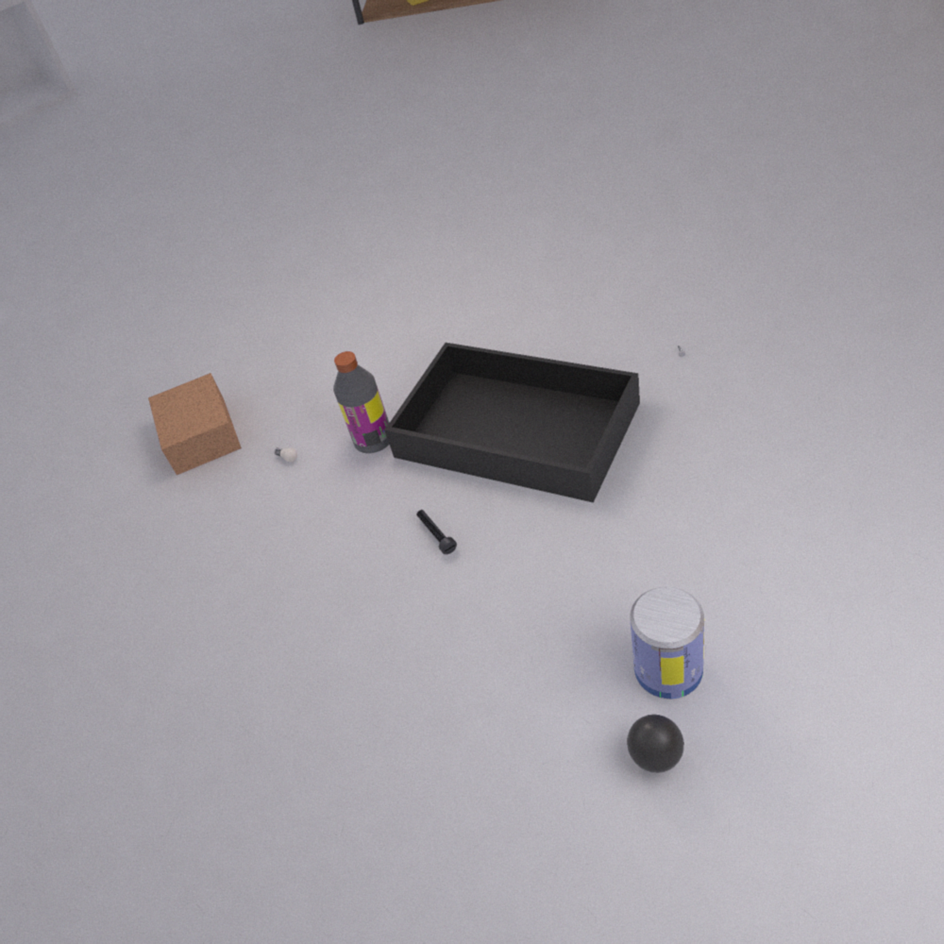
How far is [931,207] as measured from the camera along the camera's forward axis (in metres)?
1.477

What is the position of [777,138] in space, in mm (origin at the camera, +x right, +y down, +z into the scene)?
(581, -634, 1708)

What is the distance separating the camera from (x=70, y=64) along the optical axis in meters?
2.694

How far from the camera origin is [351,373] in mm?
1221

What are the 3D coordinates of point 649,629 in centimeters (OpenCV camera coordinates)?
(17.8, 15.8, 90.1)

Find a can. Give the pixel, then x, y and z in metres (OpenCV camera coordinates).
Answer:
[667,642], at (0.193, 0.168, 0.887)

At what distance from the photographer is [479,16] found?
2390 millimetres

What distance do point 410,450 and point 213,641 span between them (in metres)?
0.365

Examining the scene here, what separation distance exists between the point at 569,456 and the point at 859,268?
0.582 m

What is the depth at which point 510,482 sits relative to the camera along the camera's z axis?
1.216 meters

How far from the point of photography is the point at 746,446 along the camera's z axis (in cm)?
119.0

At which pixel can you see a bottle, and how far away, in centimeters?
(360, 404), 123.9 centimeters

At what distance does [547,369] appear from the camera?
4.272ft

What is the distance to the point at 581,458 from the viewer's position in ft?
4.017

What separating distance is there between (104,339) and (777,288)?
117.2 centimetres

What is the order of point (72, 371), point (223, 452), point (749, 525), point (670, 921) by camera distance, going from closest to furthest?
1. point (670, 921)
2. point (749, 525)
3. point (223, 452)
4. point (72, 371)

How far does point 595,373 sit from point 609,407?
0.178 feet

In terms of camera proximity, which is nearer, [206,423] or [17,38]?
[206,423]

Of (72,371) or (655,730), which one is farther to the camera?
(72,371)
